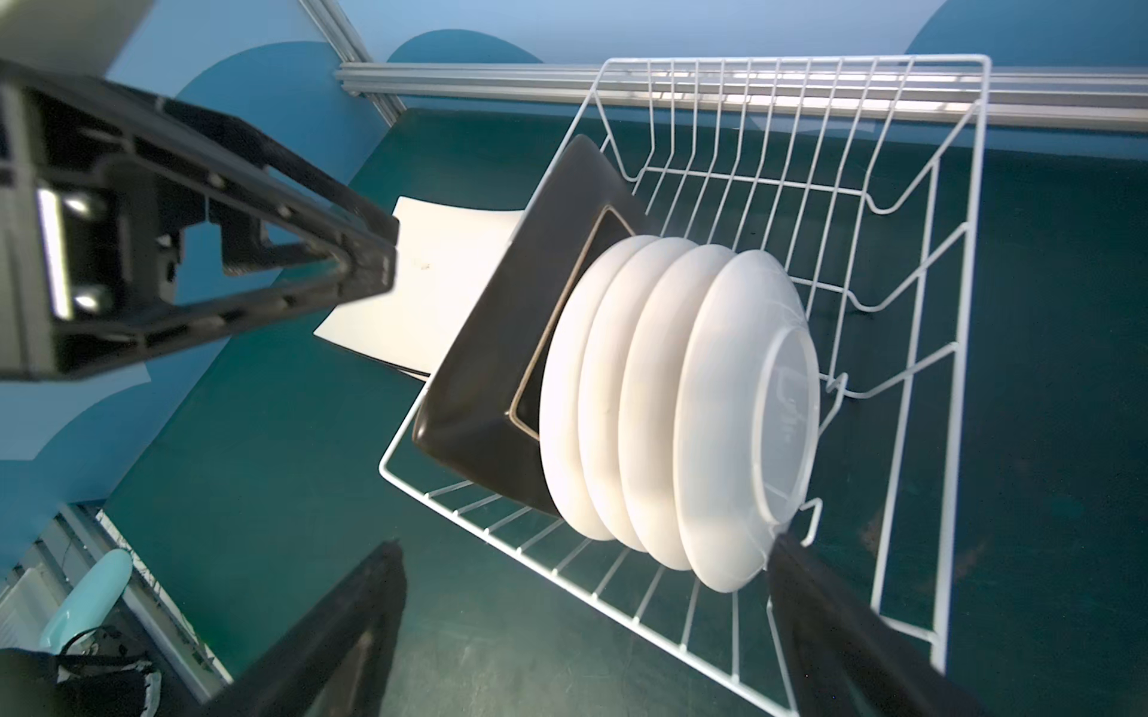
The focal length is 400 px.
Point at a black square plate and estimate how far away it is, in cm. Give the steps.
Location: (497, 349)
Opposite edges: (481, 485), (594, 144)
Apparent size = √((594 − 481)² + (485 − 144)²) = 359 px
Actual size ≈ 20.2 cm
Distance = focal length × actual size ÷ apparent size = 400 × 20.2 ÷ 359 = 22.5 cm
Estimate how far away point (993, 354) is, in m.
0.32
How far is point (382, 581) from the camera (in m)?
0.09
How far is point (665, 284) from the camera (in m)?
0.22
